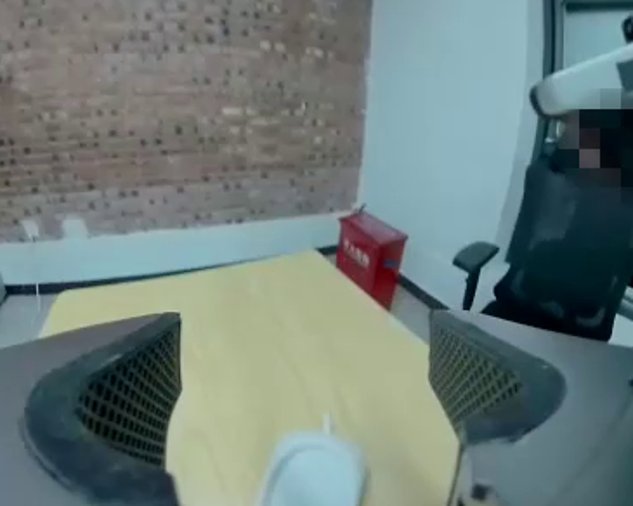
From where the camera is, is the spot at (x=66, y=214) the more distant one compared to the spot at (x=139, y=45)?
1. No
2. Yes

2

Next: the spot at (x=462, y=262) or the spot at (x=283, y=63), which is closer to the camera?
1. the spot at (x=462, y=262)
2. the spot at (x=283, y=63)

1

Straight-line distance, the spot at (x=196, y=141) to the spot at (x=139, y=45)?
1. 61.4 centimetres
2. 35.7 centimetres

1

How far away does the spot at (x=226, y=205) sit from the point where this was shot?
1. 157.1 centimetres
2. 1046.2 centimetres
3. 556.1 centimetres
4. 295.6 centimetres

1

